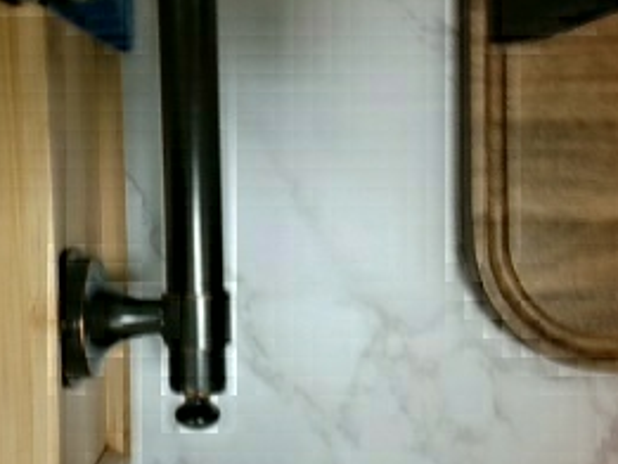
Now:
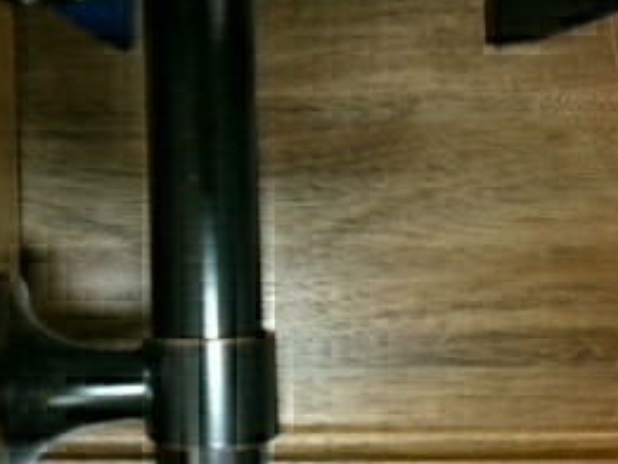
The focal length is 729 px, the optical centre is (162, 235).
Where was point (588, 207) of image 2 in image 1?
out of view
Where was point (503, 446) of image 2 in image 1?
out of view
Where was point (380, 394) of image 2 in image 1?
out of view
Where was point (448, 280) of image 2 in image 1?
out of view
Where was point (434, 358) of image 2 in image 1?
out of view
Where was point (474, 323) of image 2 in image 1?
out of view
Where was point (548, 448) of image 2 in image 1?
out of view
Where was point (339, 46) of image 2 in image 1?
out of view
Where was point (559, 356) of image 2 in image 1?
out of view
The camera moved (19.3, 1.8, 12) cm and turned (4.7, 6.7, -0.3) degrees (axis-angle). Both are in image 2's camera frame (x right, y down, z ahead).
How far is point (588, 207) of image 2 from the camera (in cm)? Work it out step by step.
Same point in image 1: out of view, so can't triangulate
Depth ≈ 20.2 cm
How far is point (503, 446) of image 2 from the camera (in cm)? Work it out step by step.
Same point in image 1: out of view, so can't triangulate
Depth ≈ 20.3 cm
